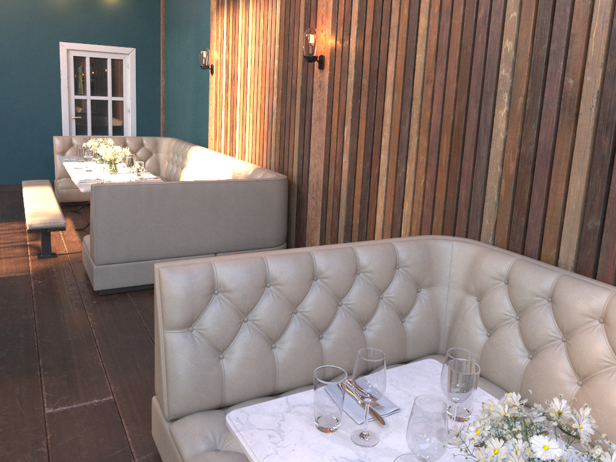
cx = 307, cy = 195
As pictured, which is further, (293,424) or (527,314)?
(527,314)

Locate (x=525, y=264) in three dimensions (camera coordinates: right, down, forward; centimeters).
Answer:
(101, 32, 247)

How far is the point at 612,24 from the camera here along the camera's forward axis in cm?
227

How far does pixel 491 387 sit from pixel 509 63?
158cm

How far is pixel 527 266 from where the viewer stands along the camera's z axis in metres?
2.46

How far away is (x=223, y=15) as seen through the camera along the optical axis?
6253mm

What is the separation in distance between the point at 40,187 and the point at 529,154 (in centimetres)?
536

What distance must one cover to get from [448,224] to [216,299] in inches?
60.6

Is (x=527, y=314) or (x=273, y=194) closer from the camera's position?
(x=527, y=314)

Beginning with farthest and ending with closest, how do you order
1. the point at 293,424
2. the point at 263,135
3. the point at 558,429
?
the point at 263,135, the point at 558,429, the point at 293,424

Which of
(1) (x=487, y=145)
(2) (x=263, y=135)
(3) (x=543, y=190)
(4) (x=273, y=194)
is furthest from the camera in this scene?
(2) (x=263, y=135)

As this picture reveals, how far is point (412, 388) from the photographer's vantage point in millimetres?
1686

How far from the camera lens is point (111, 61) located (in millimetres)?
8681

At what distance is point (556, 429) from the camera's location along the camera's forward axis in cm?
217

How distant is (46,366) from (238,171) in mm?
2869

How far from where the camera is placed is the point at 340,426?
4.84 feet

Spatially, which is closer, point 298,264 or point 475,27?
point 298,264

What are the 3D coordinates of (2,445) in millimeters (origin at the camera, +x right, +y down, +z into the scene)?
(-1339, 1096, 2330)

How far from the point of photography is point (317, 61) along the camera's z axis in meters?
4.33

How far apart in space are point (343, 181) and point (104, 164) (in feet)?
7.73

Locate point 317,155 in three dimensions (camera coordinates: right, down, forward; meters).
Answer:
(0.08, -0.33, 4.48)

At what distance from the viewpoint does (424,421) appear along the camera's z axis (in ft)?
3.74

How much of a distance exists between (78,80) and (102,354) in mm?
6488
